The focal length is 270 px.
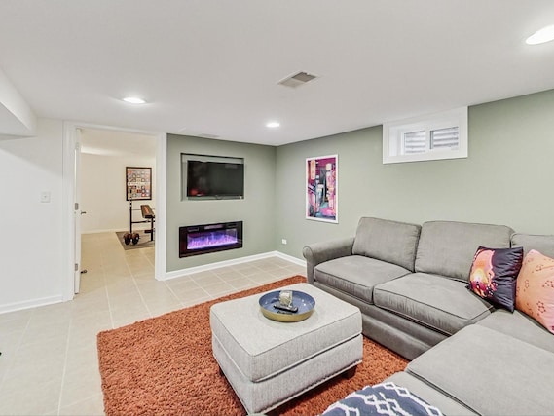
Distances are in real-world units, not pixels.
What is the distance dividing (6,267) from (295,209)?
3860mm

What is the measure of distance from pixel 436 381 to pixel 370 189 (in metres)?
2.73

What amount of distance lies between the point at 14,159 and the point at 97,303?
183 centimetres

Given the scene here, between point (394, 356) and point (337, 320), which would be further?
point (394, 356)

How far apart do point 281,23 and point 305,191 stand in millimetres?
3394

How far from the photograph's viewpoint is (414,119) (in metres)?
3.09

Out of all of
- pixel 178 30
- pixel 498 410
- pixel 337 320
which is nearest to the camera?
pixel 498 410

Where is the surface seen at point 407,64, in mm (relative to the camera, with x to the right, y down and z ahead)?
(882, -965, 1813)

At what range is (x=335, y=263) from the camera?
295cm

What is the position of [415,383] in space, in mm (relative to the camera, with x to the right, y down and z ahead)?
(632, 799, 1225)

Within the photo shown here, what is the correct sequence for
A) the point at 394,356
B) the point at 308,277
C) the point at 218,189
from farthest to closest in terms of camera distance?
the point at 218,189
the point at 308,277
the point at 394,356

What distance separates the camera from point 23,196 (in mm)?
3040

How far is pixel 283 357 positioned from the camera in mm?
1550

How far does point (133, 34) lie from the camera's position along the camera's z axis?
4.77 ft

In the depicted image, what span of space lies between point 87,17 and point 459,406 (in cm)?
239

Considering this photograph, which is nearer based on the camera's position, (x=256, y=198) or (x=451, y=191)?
(x=451, y=191)

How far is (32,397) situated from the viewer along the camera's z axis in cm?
176

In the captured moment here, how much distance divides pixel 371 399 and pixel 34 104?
356cm

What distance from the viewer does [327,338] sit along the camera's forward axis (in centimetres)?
173

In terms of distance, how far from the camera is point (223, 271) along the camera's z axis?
14.6 ft

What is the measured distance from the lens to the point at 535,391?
3.58 feet

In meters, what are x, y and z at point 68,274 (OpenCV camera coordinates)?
(-2.51, 0.80, 3.28)

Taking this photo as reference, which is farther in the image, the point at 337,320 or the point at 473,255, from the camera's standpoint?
the point at 473,255
